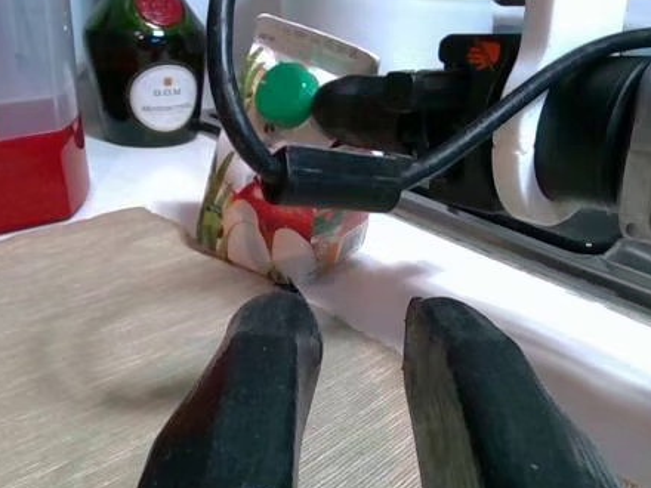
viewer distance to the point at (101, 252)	31.7 centimetres
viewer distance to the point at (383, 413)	21.0 centimetres
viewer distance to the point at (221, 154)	30.6 centimetres
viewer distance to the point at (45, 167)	33.6 centimetres
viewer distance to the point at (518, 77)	17.3 centimetres
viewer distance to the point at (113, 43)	46.1 centimetres
